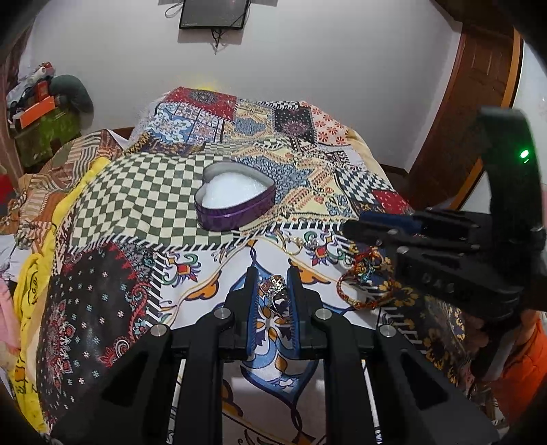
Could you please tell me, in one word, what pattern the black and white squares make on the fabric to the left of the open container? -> Checkered
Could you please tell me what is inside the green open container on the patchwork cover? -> The container is purple, and it looks empty.
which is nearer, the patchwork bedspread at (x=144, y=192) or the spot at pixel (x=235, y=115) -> the patchwork bedspread at (x=144, y=192)
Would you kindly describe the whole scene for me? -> A colorful patchwork cover with many different prints is spread over a surface in a room with pale walls. An open container sits on it, with some beaded jewelry lying closer to the camera. Dark gripper parts show in the foreground, a person's hand is at the right, and there is a wooden door frame in the background.
